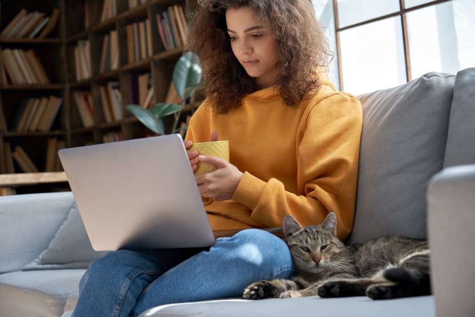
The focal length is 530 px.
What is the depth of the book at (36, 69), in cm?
480.1
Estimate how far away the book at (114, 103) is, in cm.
443.0
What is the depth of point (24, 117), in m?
4.727
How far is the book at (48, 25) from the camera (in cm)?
487.5
